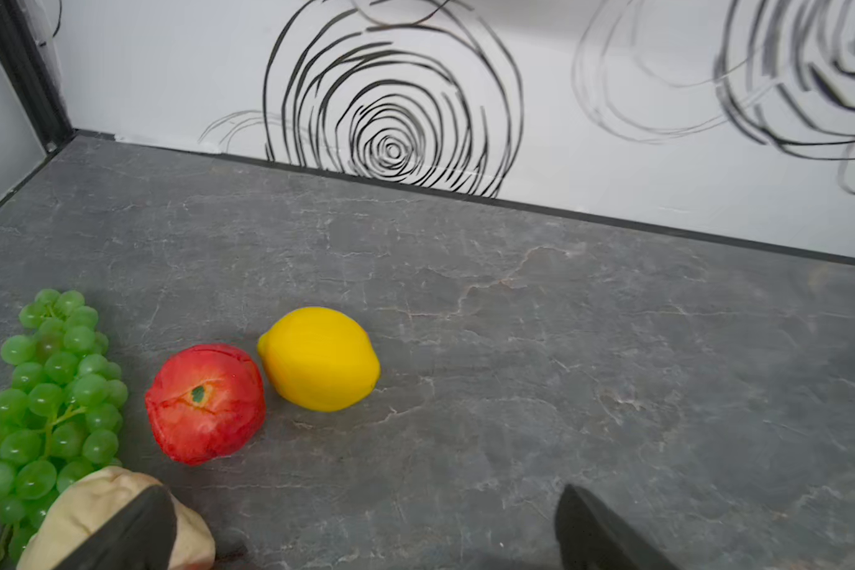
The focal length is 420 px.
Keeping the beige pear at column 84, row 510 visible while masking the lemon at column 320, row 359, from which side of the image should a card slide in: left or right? right
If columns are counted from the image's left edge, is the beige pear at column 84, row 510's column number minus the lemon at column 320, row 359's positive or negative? negative
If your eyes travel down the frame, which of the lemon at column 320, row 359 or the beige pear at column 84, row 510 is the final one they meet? the beige pear
